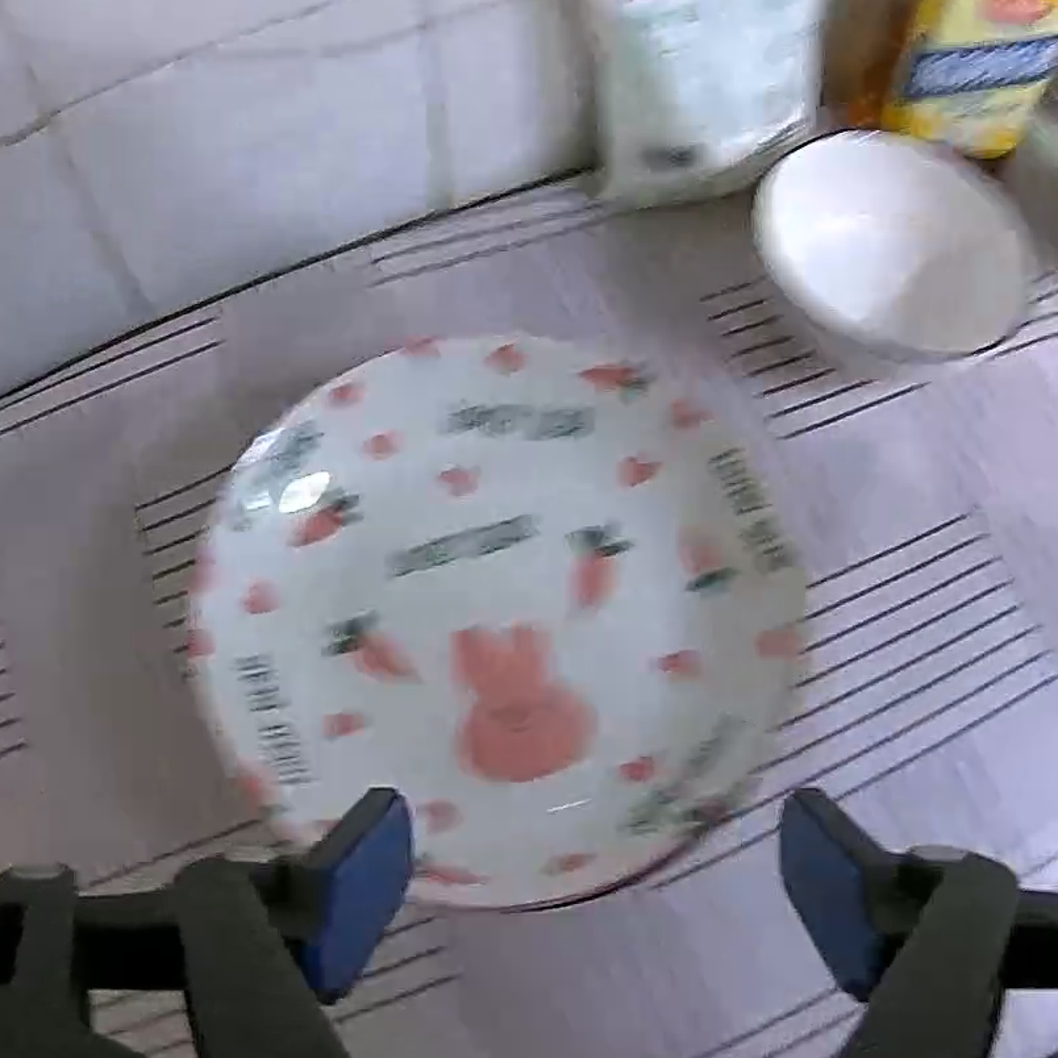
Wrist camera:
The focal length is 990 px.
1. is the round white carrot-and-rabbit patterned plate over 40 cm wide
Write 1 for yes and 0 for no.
0
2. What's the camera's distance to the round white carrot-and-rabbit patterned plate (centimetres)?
~34.5 cm
